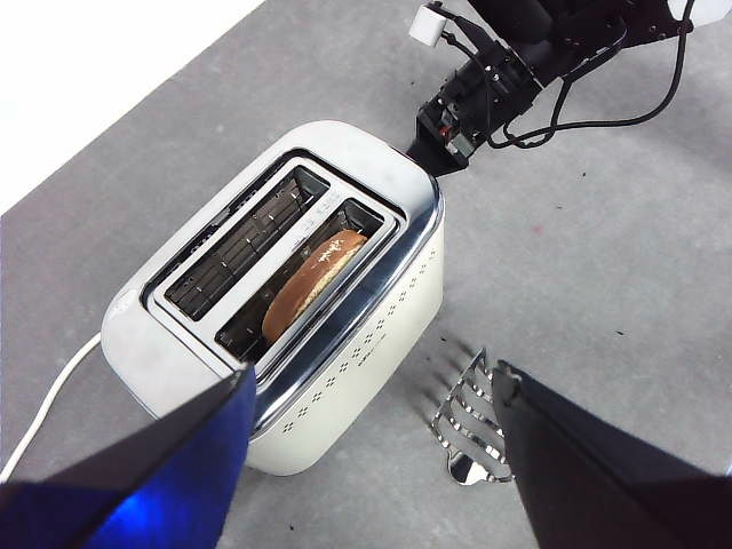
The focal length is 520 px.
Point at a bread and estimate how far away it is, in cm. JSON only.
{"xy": [315, 276], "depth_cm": 35.9}
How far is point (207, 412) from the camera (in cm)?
10.2
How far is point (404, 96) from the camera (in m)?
0.659
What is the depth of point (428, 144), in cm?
54.2
